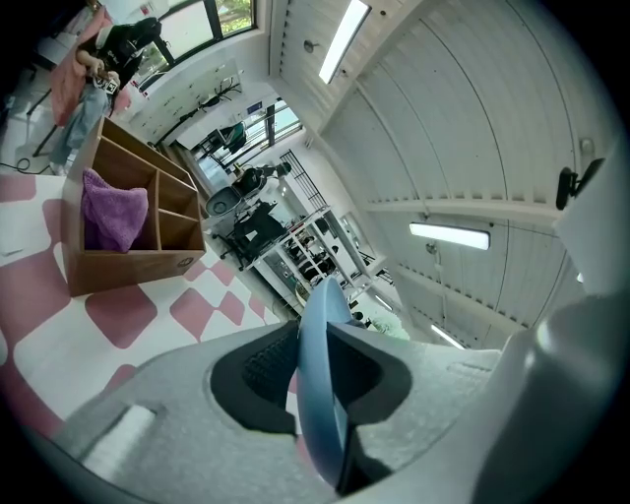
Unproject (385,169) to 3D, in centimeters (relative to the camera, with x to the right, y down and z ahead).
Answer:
(122.3, -130.3, 210.3)

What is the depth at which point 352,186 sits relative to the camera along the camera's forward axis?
9.839ft

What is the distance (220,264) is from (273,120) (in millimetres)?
5574

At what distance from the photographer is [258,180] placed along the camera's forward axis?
61.56 inches

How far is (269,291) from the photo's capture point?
2662 millimetres

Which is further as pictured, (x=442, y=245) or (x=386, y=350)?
(x=442, y=245)

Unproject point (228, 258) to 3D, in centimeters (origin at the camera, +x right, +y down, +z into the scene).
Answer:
(-121.2, 13.1, 206.1)

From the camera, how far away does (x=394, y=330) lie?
289 millimetres

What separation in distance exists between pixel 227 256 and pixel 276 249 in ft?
2.672

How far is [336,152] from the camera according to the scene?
9.065 feet

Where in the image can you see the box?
(122, 221)

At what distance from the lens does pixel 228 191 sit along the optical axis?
4.896ft

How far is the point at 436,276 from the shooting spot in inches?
96.42

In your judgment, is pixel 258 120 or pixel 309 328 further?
pixel 258 120

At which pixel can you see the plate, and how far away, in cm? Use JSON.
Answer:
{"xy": [320, 385], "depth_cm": 7.6}

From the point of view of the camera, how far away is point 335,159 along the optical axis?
279.6 centimetres

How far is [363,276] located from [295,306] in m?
1.770

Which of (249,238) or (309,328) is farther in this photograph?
(249,238)

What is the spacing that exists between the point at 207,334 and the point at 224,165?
18.336 ft
